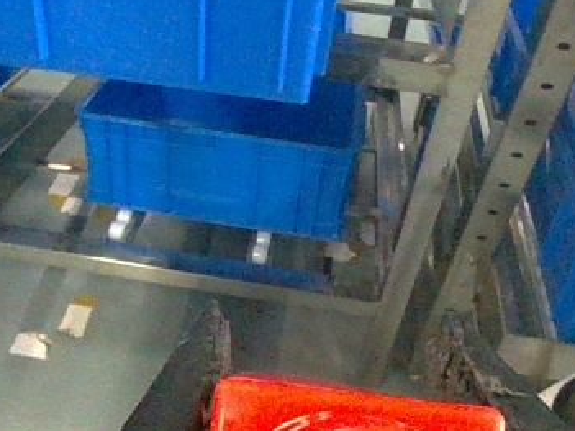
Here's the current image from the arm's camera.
The point at column 393, row 351 closer than the point at column 108, row 218?
Yes.
Roughly how far is the point at column 167, row 197 from the point at column 108, row 218 in the actual scene?
15.2 inches.
The point at column 167, row 197 and the point at column 298, row 261: which is further from the camera?
The point at column 298, row 261.
In this picture, how far from the camera is the point at column 99, row 253?
38.6 inches.
